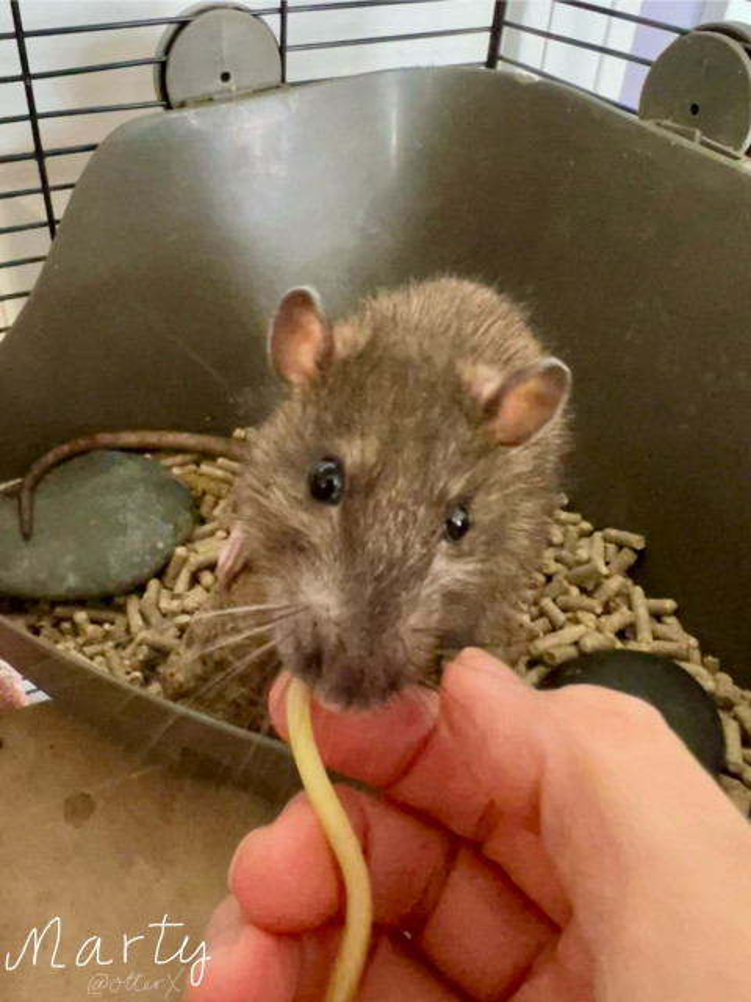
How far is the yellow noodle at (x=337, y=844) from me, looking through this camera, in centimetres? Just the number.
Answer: 20.1
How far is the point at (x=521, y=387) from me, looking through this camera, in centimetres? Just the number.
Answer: 24.1
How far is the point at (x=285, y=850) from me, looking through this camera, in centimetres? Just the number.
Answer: 20.2
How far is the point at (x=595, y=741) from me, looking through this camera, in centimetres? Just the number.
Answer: 19.0
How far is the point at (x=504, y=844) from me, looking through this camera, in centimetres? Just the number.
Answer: 21.4
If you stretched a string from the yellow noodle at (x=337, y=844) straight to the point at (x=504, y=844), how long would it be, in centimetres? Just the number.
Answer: 2.7
